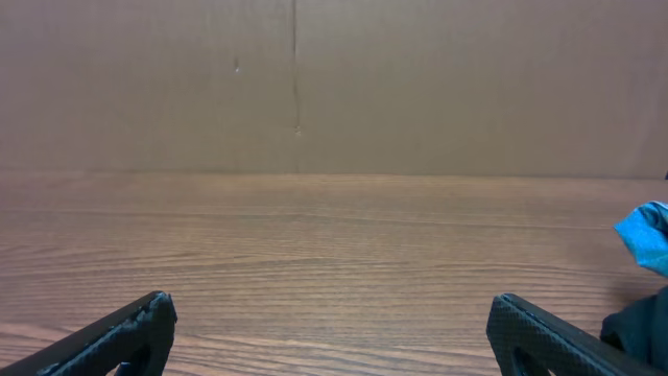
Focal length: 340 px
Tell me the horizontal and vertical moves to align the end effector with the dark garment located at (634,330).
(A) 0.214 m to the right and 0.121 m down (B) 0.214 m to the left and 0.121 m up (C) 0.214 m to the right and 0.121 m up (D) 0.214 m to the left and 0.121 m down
(A) 0.214 m to the right and 0.121 m down
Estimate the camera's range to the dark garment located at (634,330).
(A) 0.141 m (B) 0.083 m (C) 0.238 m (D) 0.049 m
(C) 0.238 m
